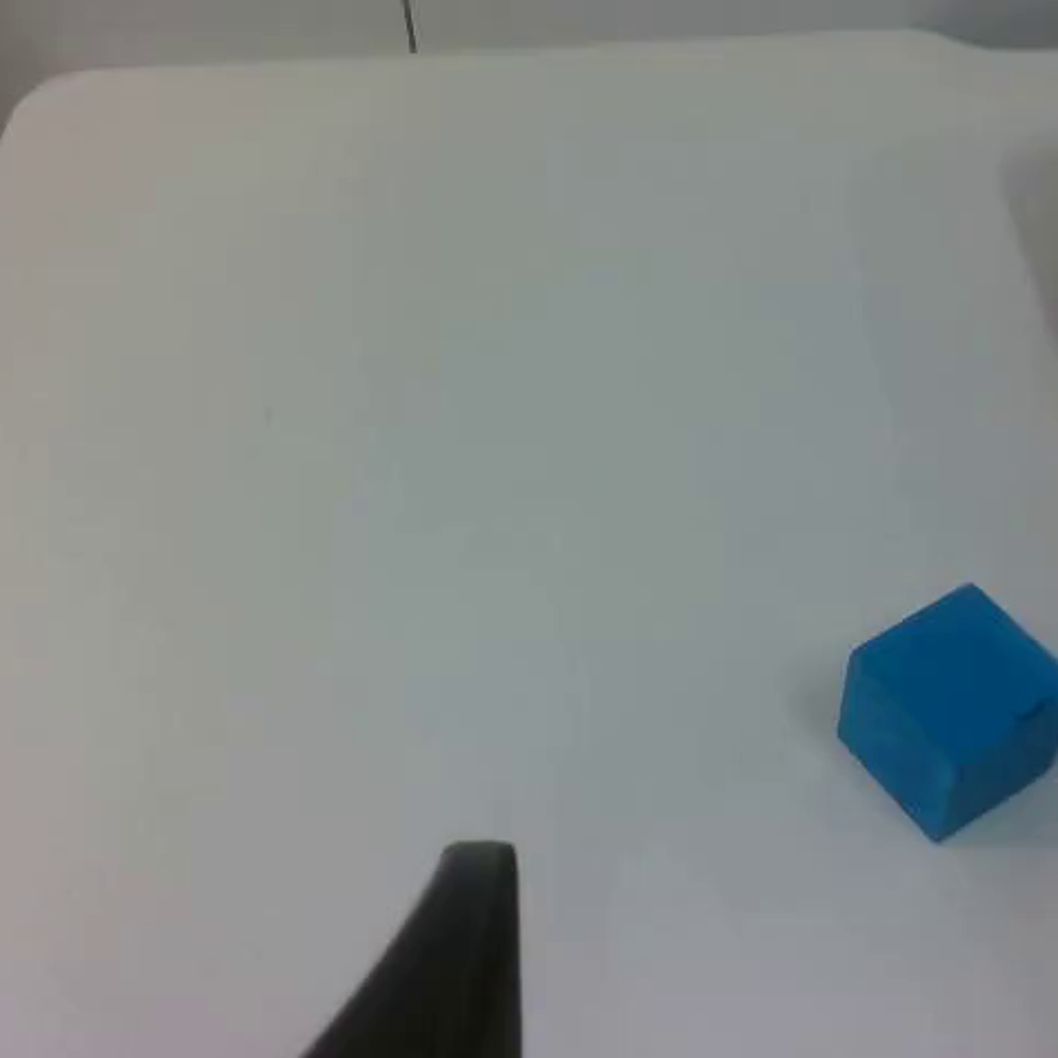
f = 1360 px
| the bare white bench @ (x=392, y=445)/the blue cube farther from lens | the bare white bench |
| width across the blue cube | 0.066m |
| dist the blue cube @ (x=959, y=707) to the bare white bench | 0.255m |
